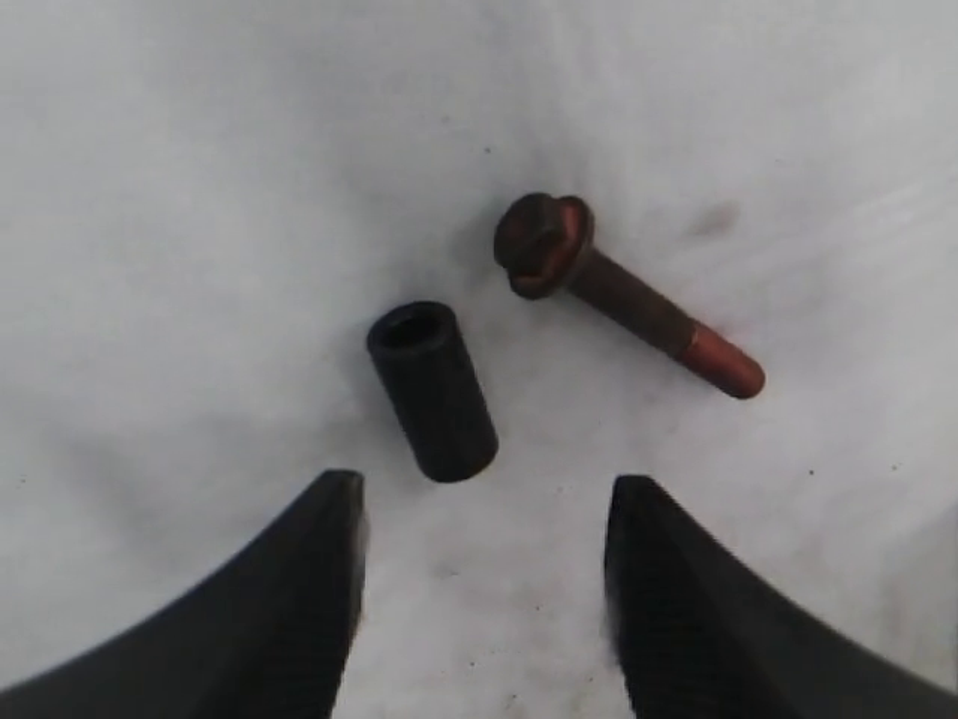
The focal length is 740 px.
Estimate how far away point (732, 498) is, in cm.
19.6
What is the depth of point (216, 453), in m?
0.157
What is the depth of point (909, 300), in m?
0.174
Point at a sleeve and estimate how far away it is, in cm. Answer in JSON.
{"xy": [431, 390], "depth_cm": 13.9}
